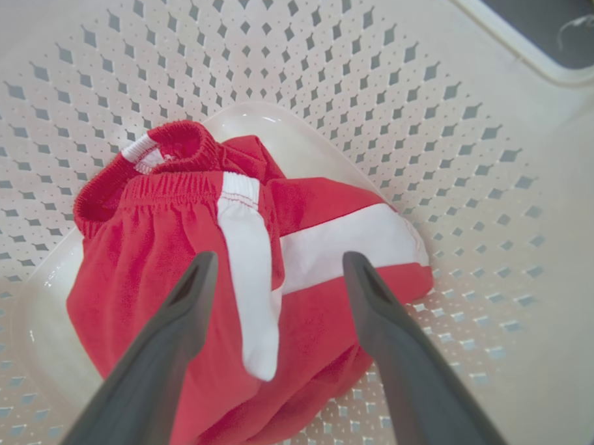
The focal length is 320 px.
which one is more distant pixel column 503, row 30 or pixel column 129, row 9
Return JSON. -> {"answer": "pixel column 129, row 9"}
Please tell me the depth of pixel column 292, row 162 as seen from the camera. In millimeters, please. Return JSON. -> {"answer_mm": 209}
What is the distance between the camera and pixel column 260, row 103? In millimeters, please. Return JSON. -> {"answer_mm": 199}
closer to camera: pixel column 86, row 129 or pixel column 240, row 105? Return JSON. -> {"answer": "pixel column 86, row 129"}
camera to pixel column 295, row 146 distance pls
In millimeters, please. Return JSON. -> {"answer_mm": 205}
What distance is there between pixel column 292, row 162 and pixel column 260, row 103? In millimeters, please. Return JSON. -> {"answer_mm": 42}
